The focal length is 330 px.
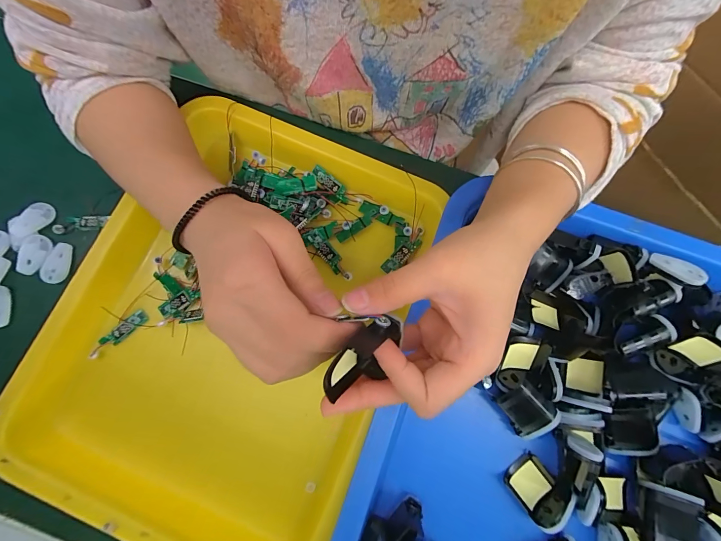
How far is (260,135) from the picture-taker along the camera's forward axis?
0.290 metres

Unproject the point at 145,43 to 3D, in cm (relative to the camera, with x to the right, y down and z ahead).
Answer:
(-14.5, -15.2, 22.4)

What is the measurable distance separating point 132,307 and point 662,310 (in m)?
0.426

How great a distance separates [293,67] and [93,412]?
0.305 m

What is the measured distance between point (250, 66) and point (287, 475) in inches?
13.18

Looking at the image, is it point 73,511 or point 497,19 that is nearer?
point 497,19

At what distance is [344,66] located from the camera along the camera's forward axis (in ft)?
0.805

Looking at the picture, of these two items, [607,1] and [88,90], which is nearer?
[607,1]

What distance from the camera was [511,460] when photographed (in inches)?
10.47

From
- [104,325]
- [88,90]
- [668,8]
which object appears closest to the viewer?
[668,8]

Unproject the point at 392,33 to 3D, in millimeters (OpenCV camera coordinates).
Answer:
(22, -158, 222)

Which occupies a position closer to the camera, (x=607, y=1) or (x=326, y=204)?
(x=607, y=1)

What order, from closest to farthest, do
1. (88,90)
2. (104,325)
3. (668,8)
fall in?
1. (668,8)
2. (88,90)
3. (104,325)

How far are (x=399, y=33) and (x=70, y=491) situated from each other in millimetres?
392

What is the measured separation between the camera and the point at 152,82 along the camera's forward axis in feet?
0.841

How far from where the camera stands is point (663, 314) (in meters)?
0.254

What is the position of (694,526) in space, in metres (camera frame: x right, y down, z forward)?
(0.230, 0.176, 0.229)

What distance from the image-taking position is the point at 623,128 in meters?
0.227

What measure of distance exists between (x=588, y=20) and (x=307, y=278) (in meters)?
0.237

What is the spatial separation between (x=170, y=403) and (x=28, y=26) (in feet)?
0.889

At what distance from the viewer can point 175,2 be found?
0.693 ft

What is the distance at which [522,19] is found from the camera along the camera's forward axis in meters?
0.211

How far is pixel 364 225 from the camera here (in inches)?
11.60
